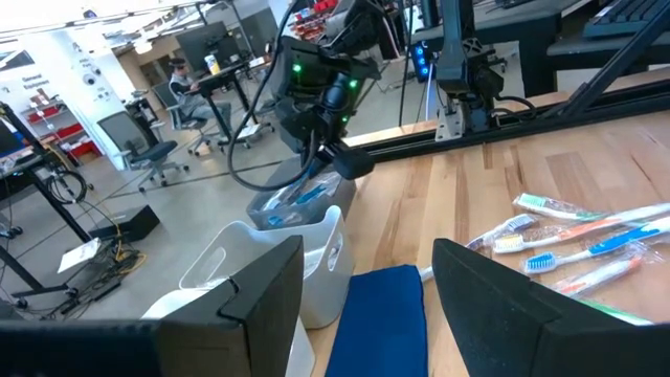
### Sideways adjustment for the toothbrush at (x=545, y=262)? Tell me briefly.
201 mm to the right or so.

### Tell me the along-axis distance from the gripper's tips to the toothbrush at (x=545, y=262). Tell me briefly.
Roughly 202 mm ahead of the tips.

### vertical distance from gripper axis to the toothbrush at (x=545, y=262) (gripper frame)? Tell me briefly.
Estimate: 130 mm down.

